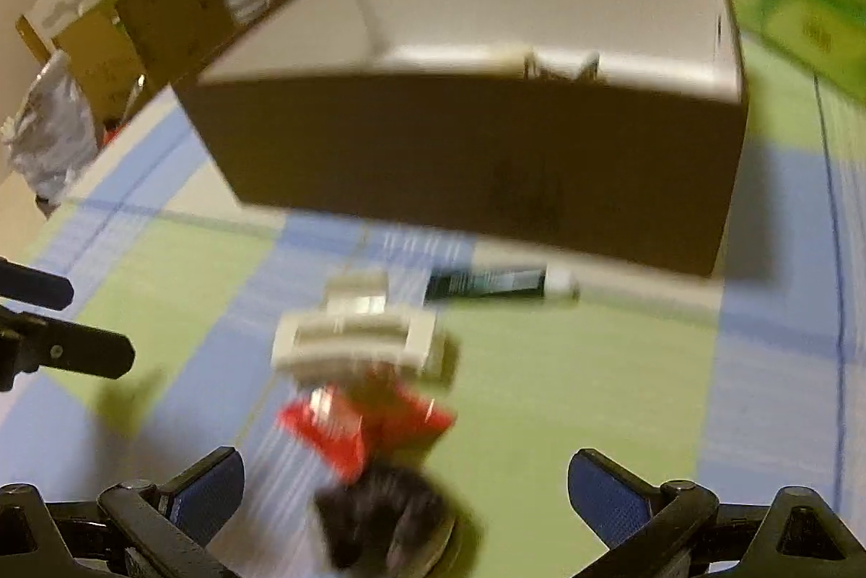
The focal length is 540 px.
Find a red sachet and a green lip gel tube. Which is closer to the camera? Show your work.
Red sachet: at (349, 423), depth ≈ 21.8 cm
Green lip gel tube: at (453, 283), depth ≈ 29.4 cm
Comparison: 21.8 < 29.4
Closer: red sachet
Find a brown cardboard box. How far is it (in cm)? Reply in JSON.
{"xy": [369, 100], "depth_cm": 25.4}
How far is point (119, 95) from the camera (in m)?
1.091
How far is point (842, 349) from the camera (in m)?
0.213
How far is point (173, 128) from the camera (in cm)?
51.7
